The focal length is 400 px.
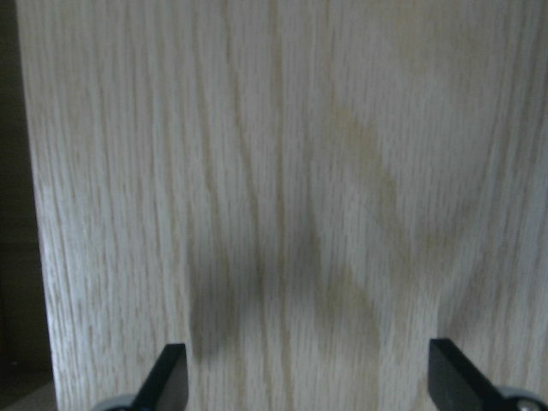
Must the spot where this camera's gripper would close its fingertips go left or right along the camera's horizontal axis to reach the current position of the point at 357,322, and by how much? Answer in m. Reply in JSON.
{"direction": "right", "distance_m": 0.022}

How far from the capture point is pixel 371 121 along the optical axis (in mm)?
153

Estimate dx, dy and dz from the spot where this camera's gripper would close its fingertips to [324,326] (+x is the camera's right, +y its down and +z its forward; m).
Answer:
(0.009, -0.008, 0.005)

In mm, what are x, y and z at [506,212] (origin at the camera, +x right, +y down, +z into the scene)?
(92, 2, 158)

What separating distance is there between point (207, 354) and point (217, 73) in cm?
11.4

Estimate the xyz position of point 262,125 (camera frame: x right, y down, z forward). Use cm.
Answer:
(-0.5, -3.1, 15.3)

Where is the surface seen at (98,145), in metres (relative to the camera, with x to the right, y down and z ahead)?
(-0.068, -0.024, 0.154)

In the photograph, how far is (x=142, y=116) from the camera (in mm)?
152

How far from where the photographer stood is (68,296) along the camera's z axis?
16.3 centimetres

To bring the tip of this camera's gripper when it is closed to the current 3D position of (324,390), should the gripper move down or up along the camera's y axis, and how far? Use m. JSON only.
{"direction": "down", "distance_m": 0.021}

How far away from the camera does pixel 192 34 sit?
147 millimetres

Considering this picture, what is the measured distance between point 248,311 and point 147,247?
0.05 metres

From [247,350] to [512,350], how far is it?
11.2cm

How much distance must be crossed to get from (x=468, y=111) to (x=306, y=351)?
0.12 metres

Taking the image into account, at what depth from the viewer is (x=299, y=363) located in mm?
168

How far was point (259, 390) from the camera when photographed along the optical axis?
0.17m

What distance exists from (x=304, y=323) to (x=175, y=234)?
0.212ft

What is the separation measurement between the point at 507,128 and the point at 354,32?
70 mm

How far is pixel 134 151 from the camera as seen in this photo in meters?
0.15

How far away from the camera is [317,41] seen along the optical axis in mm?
148

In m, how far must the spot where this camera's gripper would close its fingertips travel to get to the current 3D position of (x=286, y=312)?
0.02

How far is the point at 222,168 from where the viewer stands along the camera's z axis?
15.6 centimetres
